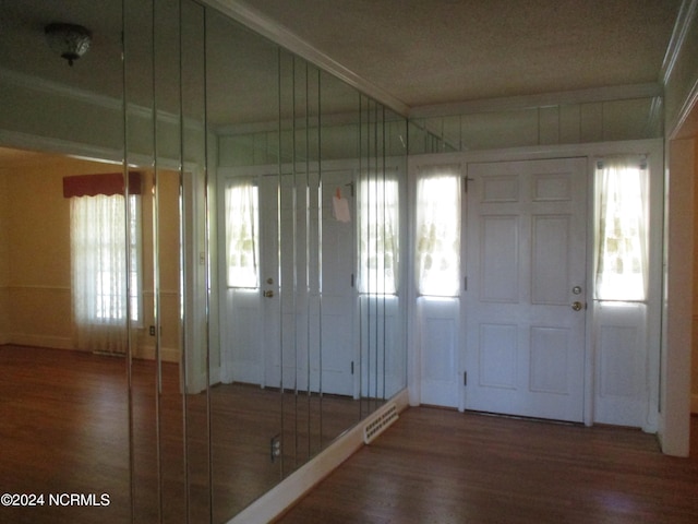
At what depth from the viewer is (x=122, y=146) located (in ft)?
7.59

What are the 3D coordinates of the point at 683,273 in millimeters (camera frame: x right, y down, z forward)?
(2142, 73, 3580)

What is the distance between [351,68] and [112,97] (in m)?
1.64

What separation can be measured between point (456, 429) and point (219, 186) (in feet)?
8.56

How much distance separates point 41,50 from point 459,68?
2370 millimetres

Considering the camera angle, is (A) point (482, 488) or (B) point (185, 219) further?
(A) point (482, 488)

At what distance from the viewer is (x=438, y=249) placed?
15.3ft

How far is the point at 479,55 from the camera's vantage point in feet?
10.9

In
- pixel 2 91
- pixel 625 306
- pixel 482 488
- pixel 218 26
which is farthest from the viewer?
pixel 625 306

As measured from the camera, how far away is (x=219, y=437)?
2.88m

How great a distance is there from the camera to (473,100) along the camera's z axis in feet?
14.5

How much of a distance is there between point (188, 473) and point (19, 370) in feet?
3.18

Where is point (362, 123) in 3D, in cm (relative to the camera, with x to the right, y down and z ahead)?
(10, -102, 413)

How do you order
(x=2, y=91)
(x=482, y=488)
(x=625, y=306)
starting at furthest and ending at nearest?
(x=625, y=306), (x=482, y=488), (x=2, y=91)

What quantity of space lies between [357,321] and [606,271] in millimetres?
1909

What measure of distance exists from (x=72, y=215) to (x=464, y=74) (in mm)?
2543

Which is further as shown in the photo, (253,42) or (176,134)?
(253,42)

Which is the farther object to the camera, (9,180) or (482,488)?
(482,488)

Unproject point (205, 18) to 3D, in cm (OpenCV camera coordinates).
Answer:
(-64, -109, 249)

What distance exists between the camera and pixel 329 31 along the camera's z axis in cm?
292

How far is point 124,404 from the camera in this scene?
2.70 m

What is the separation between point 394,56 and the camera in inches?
130

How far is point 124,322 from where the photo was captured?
91.8 inches
